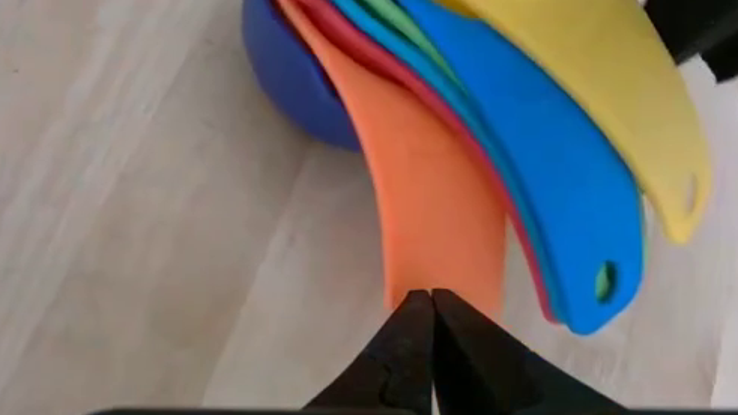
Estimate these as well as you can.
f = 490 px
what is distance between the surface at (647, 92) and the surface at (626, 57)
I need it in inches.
0.4 inches
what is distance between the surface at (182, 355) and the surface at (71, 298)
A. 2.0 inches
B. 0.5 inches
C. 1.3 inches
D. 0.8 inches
C.
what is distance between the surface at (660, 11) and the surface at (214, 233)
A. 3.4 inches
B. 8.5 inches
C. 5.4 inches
C.
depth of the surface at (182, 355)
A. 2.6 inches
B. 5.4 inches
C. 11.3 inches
B.
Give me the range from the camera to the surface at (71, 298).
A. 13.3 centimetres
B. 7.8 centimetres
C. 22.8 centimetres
A.
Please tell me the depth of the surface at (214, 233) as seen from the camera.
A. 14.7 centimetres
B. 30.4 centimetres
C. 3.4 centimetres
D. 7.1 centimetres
A.
